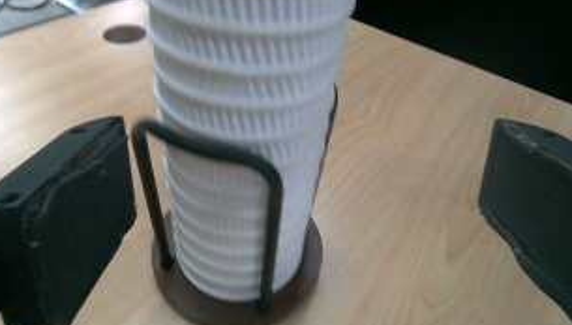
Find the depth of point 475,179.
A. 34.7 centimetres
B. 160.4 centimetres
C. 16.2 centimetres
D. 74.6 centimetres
A.
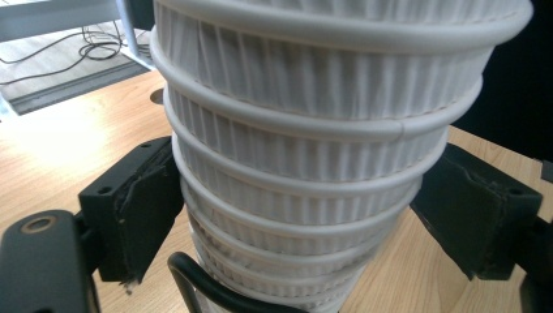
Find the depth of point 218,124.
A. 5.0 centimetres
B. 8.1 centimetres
A.
